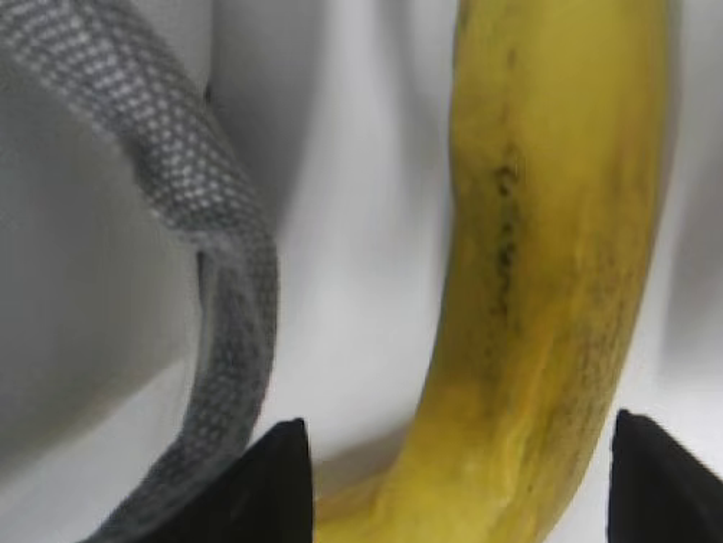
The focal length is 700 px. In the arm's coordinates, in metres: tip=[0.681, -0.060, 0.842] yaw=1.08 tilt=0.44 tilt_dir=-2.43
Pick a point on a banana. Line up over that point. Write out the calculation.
Banana: at (563, 218)
Spot straight below the gripper: (477, 445)
Gap right in the picture ≈ 0.014 m
Gap up in the picture ≈ 0.042 m
Picture right, in the arm's axes = (cos(yaw), sin(yaw)) = (cos(1.08), sin(1.08)) = (0.471, 0.882)
Picture up, in the arm's axes = (-sin(yaw), cos(yaw)) = (-0.882, 0.471)
Move = gap right × picture right + gap up × picture up = 0.014 × (0.471, 0.882) + 0.042 × (-0.882, 0.471) = (-0.030, 0.032) m
Target = tip + move = (0.681, -0.060) + (-0.030, 0.032) = (0.651, -0.028) m
Distance to move = √((-0.030)² + 0.032²) = 0.044 m
Lined up to begin with (within 0.02 m)? 0.044 ≥ 0.02, so no
